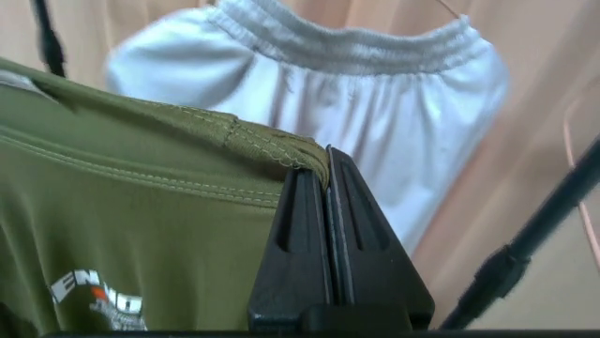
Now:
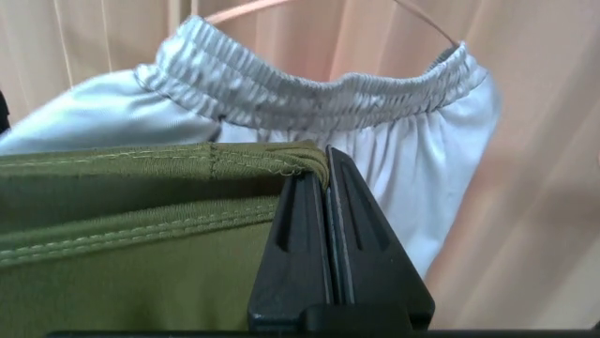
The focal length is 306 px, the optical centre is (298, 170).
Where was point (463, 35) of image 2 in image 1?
[466, 5]
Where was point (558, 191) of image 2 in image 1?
[542, 149]
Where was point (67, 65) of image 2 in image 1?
[103, 19]
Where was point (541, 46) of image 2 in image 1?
[537, 14]
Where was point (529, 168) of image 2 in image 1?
[518, 128]
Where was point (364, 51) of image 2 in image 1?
[377, 14]
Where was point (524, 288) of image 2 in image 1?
[505, 238]
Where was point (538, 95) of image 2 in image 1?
[531, 60]
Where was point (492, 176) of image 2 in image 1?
[485, 134]
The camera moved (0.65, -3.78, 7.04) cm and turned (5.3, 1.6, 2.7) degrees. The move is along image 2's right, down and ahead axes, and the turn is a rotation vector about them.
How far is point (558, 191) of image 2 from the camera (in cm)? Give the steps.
Match in image 1: (542, 149)
Lens distortion: small
Without the rotation = (542, 149) rotated by (-5.3, -1.6, -2.7) degrees = (527, 166)
Disparity in x = 527 - 558 = -31 px
Pixels from centre = 527 - 298 = 229 px
Depth = (focal length * move right - pixels from centre * move ahead) / disparity = (306 * 0.65 - 229 * 7.04) / (-31) = (198.9 - 1612.16) / (-31) = -1413.26 / (-31) = 45.6 cm
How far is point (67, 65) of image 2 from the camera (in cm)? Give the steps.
Match in image 1: (103, 19)
Lens distortion: small
Without the rotation = (103, 19) rotated by (-5.3, -1.6, -2.7) degrees = (93, 60)
Disparity in x = 93 - 67 = 26 px
Pixels from centre = 93 - 298 = -205 px
Depth = (focal length * move right - pixels from centre * move ahead) / disparity = (306 * 0.65 - (-205) * 7.04) / 26 = (198.9 - (-1443.2)) / 26 = 1642.1 / 26 = 63.2 cm
